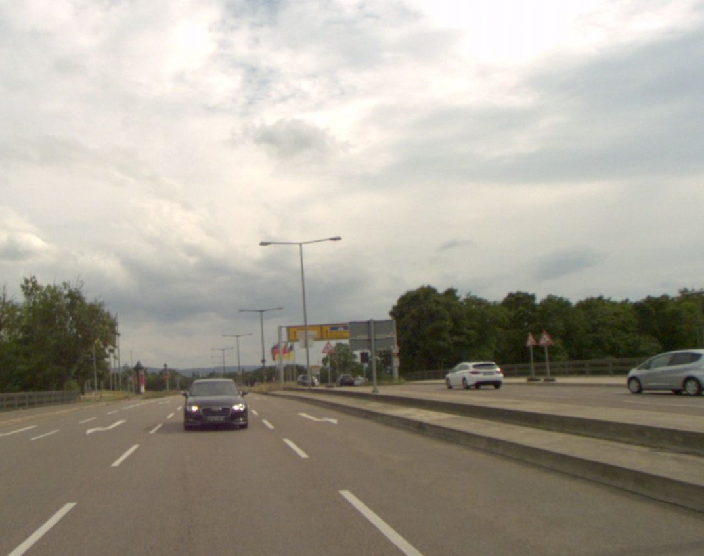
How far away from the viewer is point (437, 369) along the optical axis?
7991 centimetres

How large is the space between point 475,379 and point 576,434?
21961 millimetres

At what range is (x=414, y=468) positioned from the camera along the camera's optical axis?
1005 centimetres

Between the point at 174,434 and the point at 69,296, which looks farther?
the point at 69,296

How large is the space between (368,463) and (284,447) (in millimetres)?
3065

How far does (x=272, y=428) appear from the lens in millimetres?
17119

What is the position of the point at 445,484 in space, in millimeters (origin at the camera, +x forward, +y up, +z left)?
(8615, -2904, -1232)

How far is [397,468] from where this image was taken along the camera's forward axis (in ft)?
32.7

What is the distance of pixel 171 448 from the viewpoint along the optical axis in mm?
12373

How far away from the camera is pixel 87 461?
10597 mm

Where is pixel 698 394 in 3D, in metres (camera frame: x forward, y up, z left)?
(23.79, -4.24, -11.43)

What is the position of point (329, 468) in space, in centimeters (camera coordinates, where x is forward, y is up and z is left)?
(1000, -321, 42)

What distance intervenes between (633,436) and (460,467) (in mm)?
2436

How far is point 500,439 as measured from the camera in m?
11.7

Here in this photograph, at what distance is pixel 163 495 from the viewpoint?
743 centimetres

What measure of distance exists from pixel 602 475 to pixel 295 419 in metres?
13.5

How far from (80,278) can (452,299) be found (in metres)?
46.4

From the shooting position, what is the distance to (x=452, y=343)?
255 feet

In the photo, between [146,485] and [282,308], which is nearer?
[146,485]

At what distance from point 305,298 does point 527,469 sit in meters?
32.5

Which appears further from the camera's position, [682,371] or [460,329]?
[460,329]

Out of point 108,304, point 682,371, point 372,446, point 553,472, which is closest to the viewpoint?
point 553,472

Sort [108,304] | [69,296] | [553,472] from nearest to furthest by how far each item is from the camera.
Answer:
[553,472] → [69,296] → [108,304]
